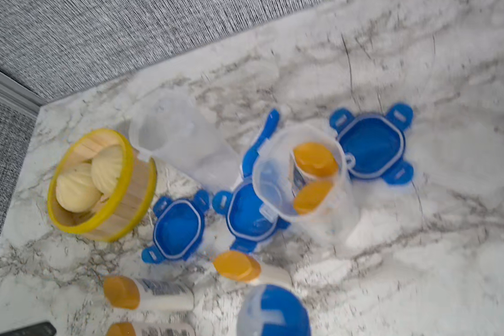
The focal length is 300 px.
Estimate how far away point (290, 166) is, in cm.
28.7
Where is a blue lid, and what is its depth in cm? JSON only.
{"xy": [370, 138], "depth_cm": 39.8}
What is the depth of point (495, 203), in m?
0.322
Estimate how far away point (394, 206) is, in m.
0.360
